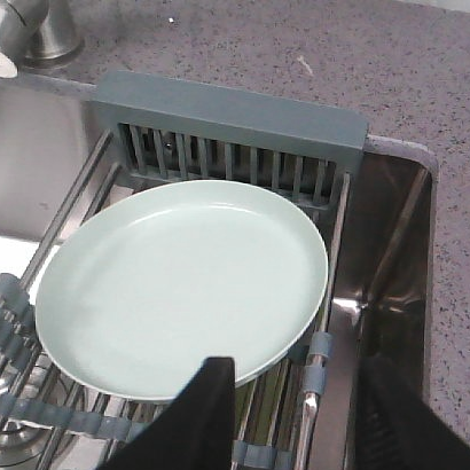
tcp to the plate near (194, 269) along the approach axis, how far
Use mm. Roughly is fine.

Approximately 258 millimeters

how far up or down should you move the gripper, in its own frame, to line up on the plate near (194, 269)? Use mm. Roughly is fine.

Down 77 millimeters

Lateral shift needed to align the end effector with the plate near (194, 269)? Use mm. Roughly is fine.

Left 69 millimeters

